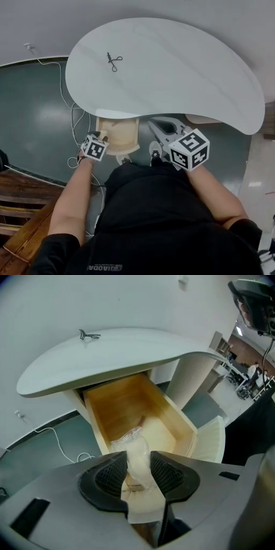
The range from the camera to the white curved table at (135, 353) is 11 centimeters.
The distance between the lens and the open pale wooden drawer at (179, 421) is 22 centimeters.
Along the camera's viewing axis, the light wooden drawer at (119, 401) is 34 centimeters out.
